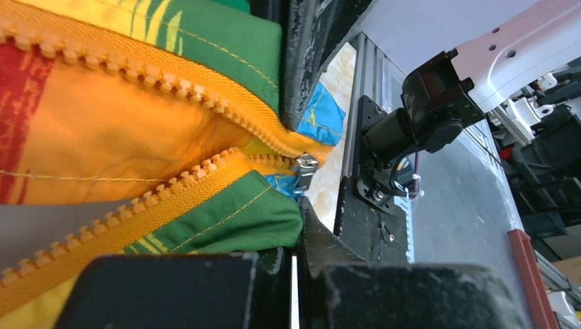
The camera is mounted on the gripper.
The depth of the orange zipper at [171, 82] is 0.066m.
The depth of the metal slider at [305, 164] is 0.113m.
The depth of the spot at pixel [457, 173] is 0.596m.
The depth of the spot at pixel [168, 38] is 0.065m.
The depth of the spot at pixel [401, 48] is 0.638m.
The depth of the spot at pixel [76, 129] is 0.061m.
